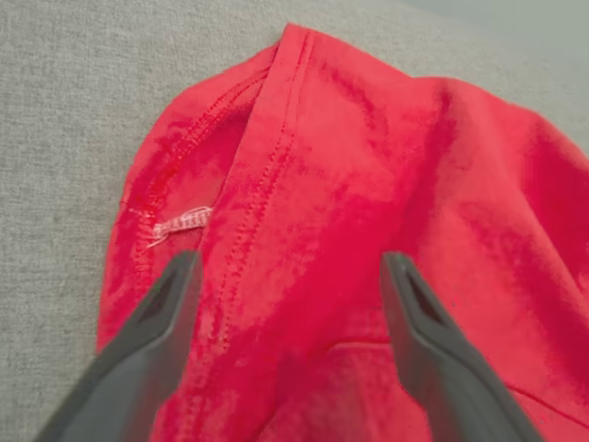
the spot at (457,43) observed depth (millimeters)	303
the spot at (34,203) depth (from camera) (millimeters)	135
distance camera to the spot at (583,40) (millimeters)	861
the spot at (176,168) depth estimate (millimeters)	157
